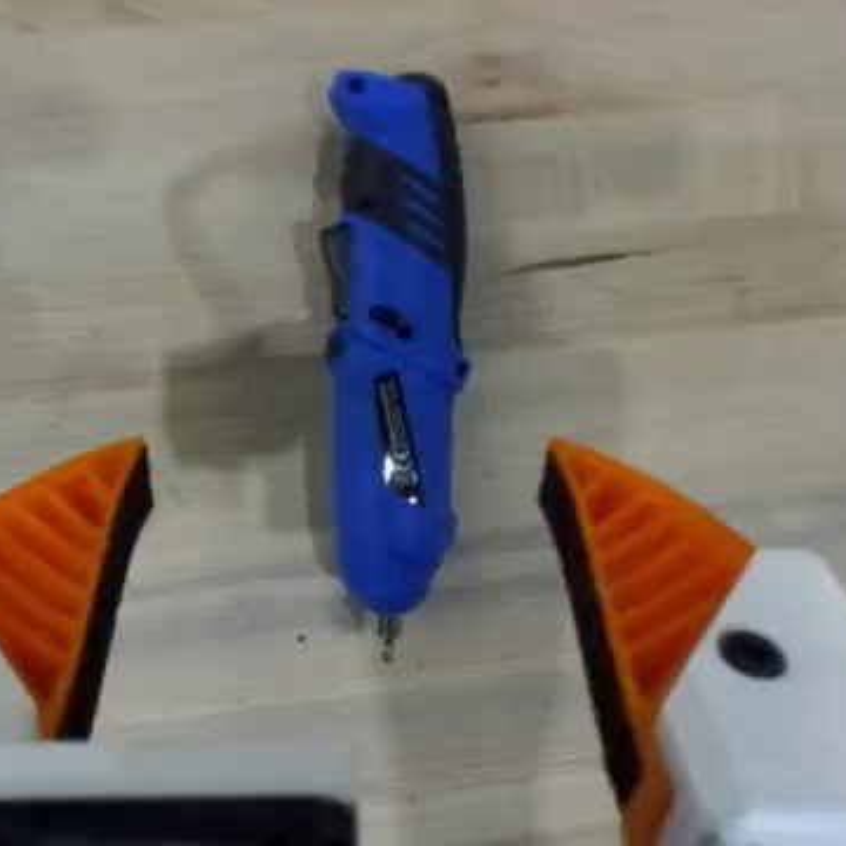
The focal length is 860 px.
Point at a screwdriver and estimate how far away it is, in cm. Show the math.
Pixel: (398, 353)
Edge pixels: (388, 77), (403, 615)
Size in the image = √((403 - 388)² + (615 - 77)²) = 538 px
Physical size ≈ 20.3 cm
Distance = focal length × physical size / size in the image = 860 × 20.3 / 538 = 32.4 cm
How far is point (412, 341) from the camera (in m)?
0.316
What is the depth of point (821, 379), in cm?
37.9
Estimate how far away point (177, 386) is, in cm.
35.1
